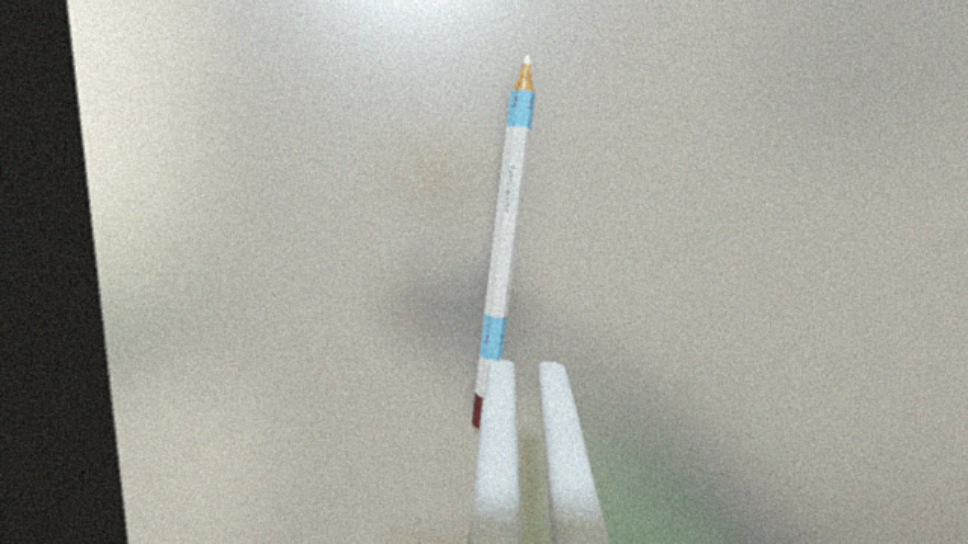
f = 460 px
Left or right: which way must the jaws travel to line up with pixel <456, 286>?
left
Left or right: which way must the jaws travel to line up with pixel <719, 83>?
right
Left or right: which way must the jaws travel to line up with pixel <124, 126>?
left
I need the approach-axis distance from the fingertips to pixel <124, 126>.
73 mm
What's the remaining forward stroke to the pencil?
64 mm
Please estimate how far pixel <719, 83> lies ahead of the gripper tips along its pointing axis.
104 mm
